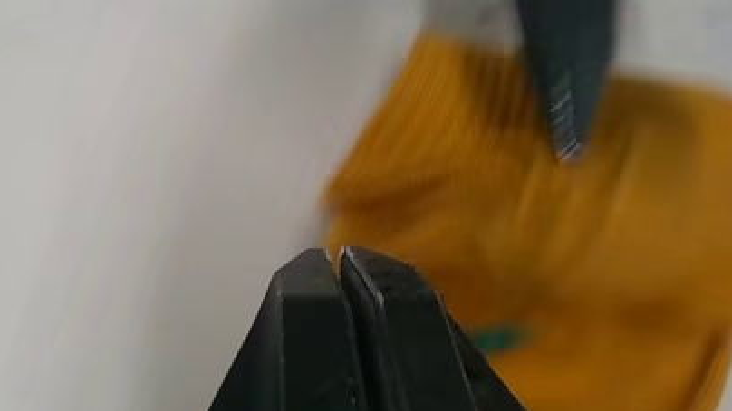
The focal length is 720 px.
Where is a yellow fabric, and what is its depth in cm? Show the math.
Pixel: (631, 330)
Edge pixels: (414, 47), (727, 372)
Size in pixels = √((727 − 414)² + (372 − 47)²) = 451 px
Physical size ≈ 9.4 cm
Distance = focal length × physical size ÷ size in pixels = 720 × 9.4 ÷ 451 = 15.0 cm
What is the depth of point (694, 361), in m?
0.145
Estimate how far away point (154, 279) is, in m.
0.194
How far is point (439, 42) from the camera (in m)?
0.154
